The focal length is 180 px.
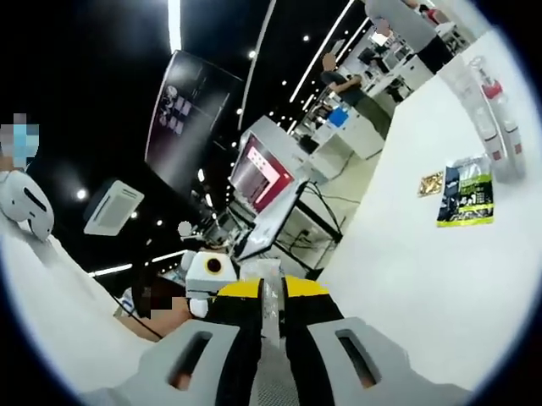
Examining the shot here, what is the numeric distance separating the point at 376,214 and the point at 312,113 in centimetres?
546.6

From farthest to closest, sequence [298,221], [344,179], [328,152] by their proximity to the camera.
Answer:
[328,152] → [344,179] → [298,221]

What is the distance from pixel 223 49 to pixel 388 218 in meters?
2.923

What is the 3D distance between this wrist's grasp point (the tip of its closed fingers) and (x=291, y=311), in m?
0.060

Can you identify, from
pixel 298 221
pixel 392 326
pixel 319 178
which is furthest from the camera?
pixel 319 178

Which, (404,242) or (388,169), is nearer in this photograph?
(404,242)

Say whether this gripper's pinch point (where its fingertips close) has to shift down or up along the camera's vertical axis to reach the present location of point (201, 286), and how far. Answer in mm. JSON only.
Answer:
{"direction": "down", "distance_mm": 72}

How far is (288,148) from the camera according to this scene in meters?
4.652

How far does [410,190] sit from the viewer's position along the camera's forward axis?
335 millimetres

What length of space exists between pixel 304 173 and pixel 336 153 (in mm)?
1074

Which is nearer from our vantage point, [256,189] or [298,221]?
[256,189]

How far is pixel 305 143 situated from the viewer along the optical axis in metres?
3.610

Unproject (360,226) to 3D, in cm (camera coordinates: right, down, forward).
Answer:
(23.8, 7.3, 44.4)

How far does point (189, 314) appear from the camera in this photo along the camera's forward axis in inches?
8.32

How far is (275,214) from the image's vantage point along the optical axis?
1.919 ft

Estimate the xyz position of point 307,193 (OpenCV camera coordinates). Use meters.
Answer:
(0.410, -0.075, 2.077)

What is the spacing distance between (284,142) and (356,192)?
2849 mm

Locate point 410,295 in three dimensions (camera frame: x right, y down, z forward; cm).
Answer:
(20.3, 14.2, 17.7)

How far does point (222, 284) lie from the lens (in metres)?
0.241

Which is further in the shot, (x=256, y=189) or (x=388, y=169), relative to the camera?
(x=256, y=189)

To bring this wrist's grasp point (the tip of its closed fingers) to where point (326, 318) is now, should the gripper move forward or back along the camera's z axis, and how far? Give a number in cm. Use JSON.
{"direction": "back", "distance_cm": 6.8}

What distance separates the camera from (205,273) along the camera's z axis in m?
0.237

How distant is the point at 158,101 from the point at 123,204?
88.74 inches

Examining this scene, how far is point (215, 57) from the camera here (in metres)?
1.927

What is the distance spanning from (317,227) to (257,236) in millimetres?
1587

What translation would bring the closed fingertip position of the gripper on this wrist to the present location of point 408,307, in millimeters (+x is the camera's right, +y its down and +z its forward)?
(182, 99, 37)

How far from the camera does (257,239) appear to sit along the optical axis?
55.8 cm
